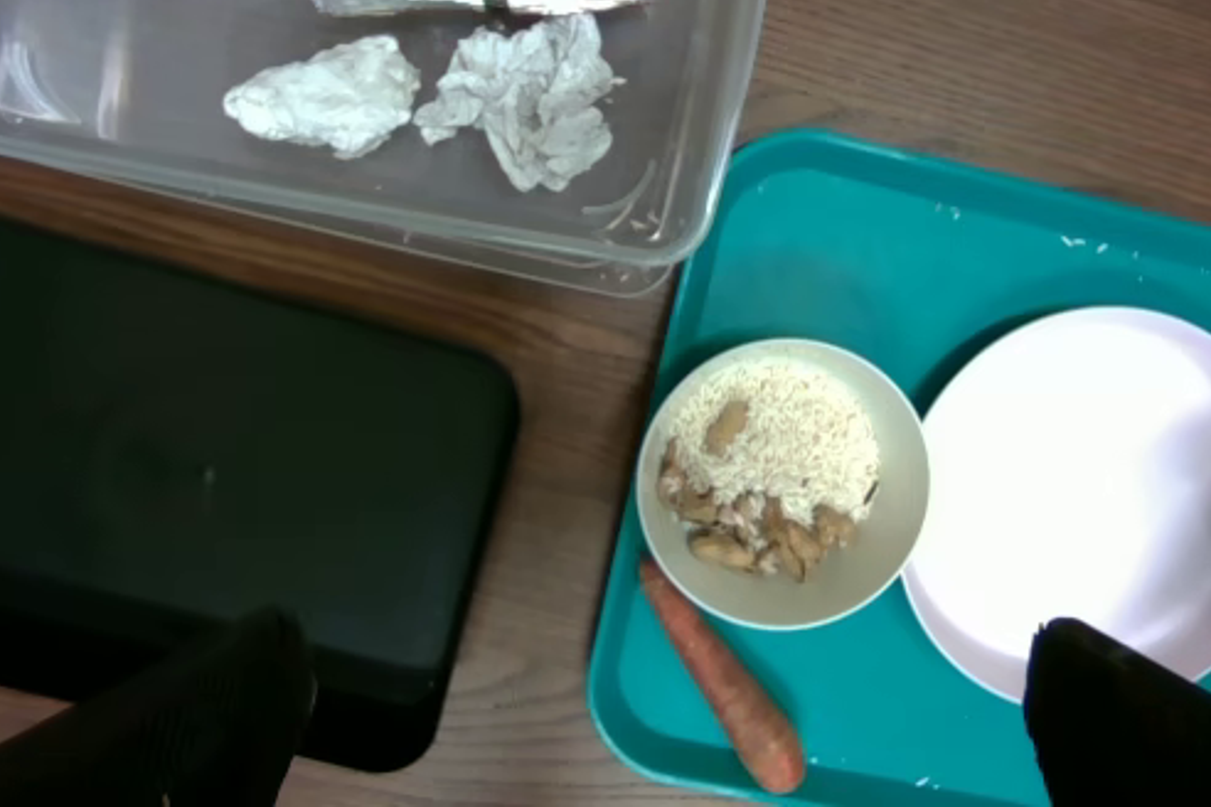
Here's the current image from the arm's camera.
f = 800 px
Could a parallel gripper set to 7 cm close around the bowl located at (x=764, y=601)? No.
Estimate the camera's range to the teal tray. 36.0 cm.
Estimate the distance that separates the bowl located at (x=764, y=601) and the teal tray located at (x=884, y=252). 16.3 cm.
